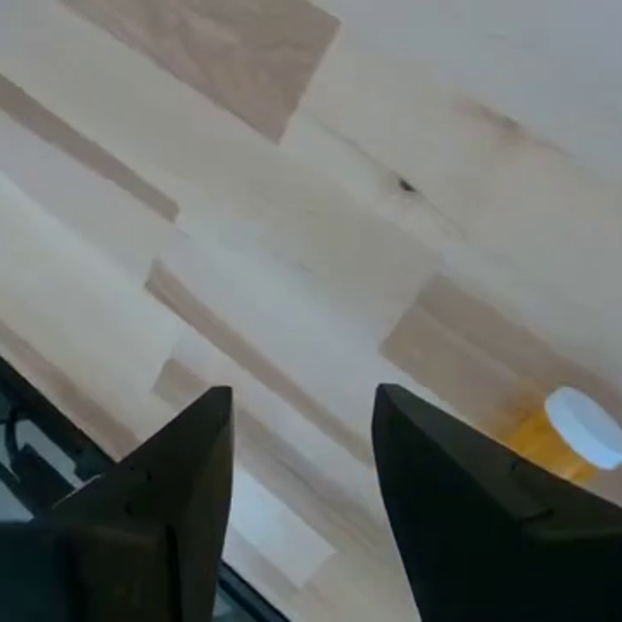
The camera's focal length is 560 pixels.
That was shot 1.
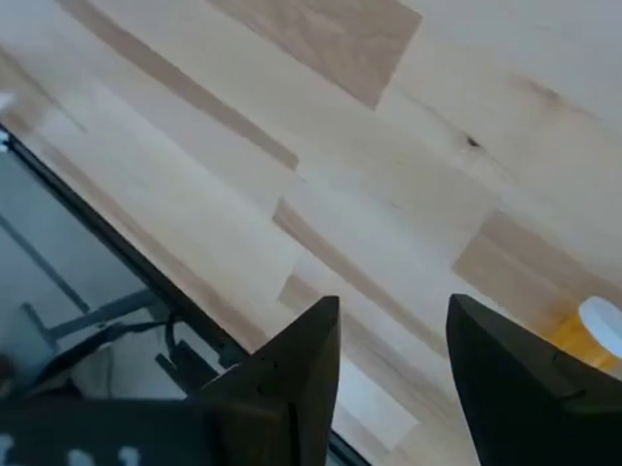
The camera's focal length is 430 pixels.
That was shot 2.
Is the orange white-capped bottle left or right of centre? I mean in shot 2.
Right
